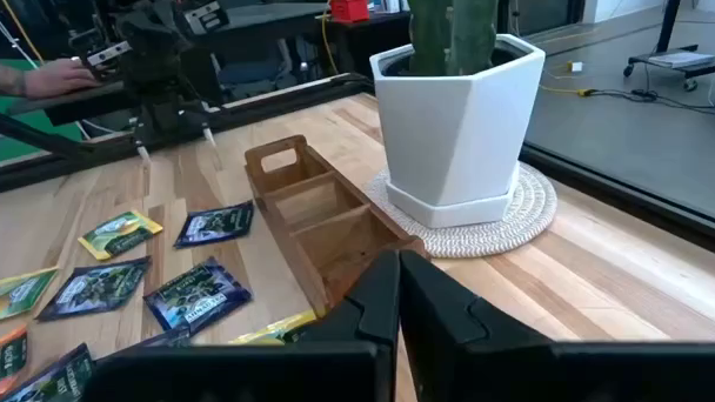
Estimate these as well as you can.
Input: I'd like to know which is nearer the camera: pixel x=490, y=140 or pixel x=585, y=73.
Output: pixel x=490, y=140
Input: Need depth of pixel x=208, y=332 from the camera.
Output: 0.287 m
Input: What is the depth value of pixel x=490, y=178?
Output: 0.312 m
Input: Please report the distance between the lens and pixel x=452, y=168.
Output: 0.299 m
